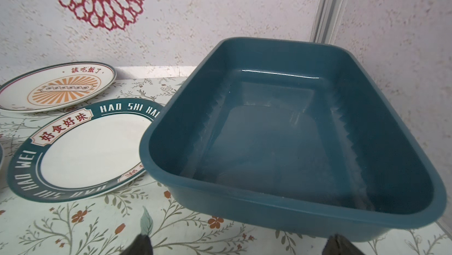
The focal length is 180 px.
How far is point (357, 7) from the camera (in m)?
0.354
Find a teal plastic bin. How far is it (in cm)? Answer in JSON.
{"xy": [278, 143], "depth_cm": 26.3}
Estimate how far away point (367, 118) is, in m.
0.241
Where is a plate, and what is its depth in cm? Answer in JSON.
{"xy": [78, 158], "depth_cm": 23.7}
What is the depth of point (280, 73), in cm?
40.0
